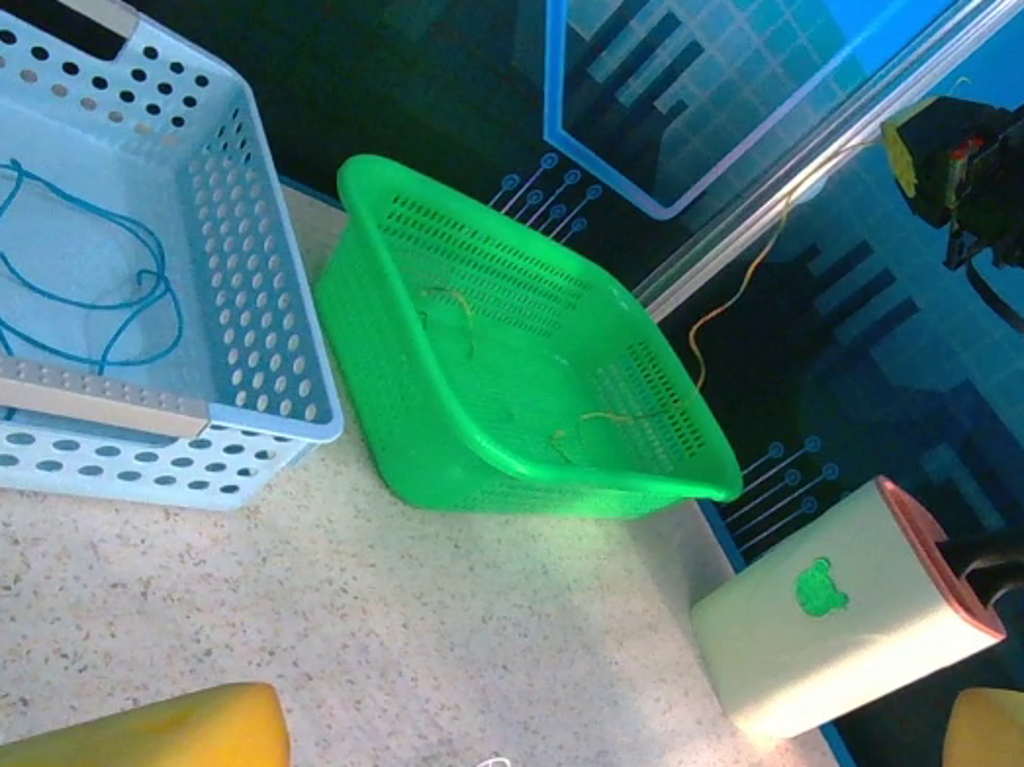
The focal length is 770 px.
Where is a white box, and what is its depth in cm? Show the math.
Pixel: (838, 607)
Opposite edges: (720, 698), (941, 556)
Size in pixels = sqrt((941 - 720)^2 + (698 - 556)^2) = 263 px
Actual size: about 20.6 cm
Distance = focal length * actual size / size in pixels = 770 * 20.6 / 263 = 60.3 cm
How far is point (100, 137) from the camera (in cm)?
45.9
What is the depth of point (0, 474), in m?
0.291
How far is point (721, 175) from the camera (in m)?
0.854
